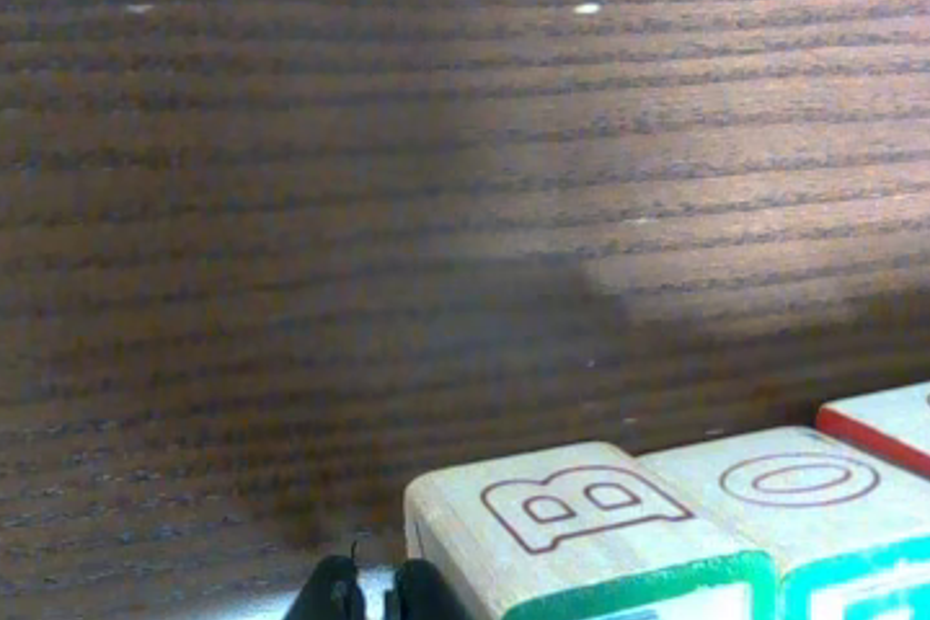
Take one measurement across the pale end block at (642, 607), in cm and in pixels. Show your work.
Physical size ≈ 3.1 cm
Edges: (466, 607), (773, 607)
Size in the image = 773 - 466 = 307 px
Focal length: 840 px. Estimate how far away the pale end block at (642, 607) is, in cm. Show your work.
Depth = focal length * physical size / size in the image = 840 * 3.1 / 307 = 8.5 cm
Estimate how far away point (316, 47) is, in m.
0.091
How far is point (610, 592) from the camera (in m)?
0.078
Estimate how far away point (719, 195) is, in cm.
10.8
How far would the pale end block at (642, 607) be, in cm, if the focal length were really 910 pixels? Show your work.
Depth = focal length * physical size / size in the image = 910 * 3.1 / 307 = 9.2 cm
